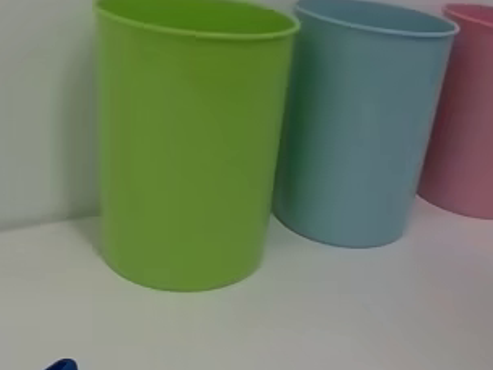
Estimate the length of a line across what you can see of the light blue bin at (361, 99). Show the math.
Physical span ~ 26.0 cm
Opposite edges: (348, 247), (379, 3)
Apparent span = sqrt((379 - 348)**2 + (247 - 3)**2) = 246 px
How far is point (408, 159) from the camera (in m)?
0.59
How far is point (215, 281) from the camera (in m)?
0.53
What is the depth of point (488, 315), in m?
0.54
